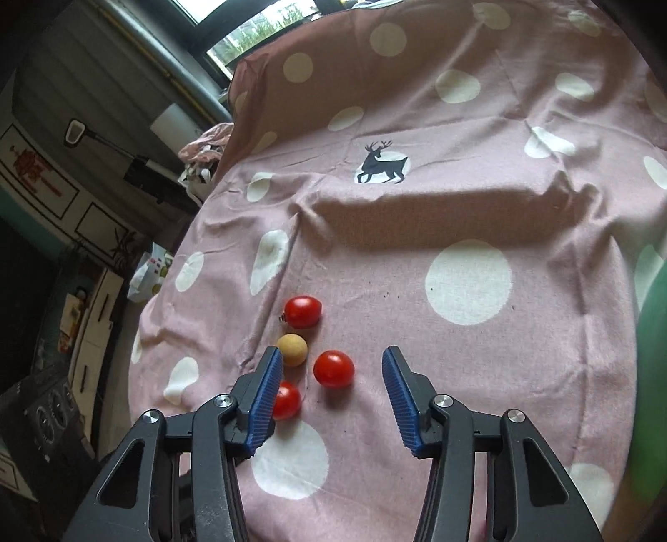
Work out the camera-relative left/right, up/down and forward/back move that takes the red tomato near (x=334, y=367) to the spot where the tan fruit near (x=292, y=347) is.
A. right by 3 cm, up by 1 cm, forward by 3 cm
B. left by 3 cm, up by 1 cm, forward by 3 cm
B. left by 3 cm, up by 1 cm, forward by 3 cm
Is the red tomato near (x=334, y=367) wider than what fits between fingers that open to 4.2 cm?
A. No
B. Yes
A. No
